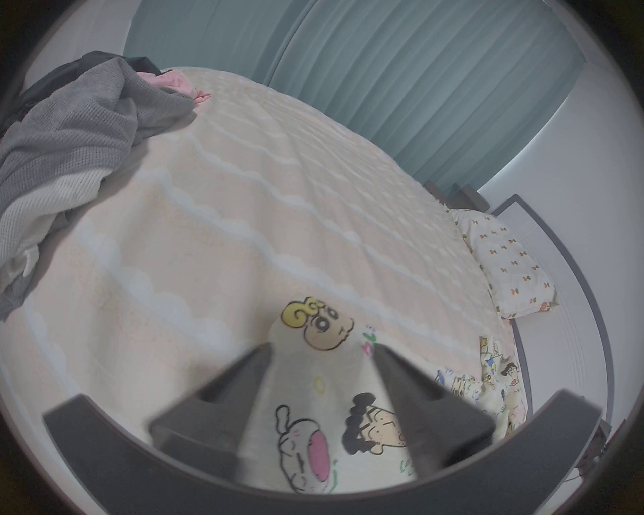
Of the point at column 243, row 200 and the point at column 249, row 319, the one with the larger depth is the point at column 243, row 200.
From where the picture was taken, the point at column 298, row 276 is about thirteen centimetres away.
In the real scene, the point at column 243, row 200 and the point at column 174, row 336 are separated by twelve centimetres, point to point.
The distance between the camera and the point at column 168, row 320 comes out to seven centimetres.
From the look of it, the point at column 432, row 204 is sixty-nine centimetres from the camera.
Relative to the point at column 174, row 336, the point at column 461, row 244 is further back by fifty centimetres.
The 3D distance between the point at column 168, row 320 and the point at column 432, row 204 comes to eighty-nine centimetres.
